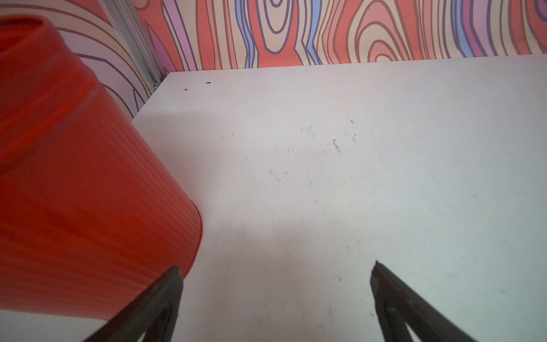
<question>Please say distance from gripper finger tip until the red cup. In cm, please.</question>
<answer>About 8.6 centimeters</answer>
